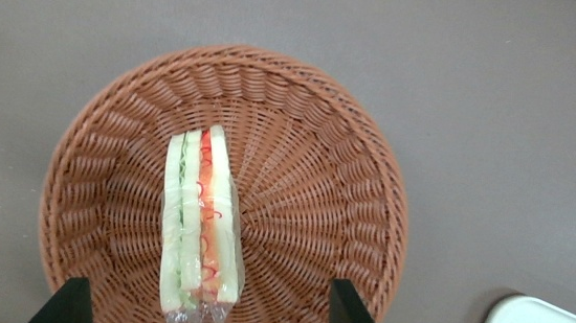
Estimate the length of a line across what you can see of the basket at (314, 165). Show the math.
Real size ≈ 29.0 cm
Edges: (40, 223), (406, 223)
Apparent size = 406 − 40 = 366 px
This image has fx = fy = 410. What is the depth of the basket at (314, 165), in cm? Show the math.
Depth = focal length × real size / apparent size = 410 × 29.0 / 366 = 32.5 cm
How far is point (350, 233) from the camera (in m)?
0.364
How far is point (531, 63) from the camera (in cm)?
37.1
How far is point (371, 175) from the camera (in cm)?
33.0
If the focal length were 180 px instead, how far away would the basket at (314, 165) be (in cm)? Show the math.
Depth = focal length × real size / apparent size = 180 × 29.0 / 366 = 14.3 cm
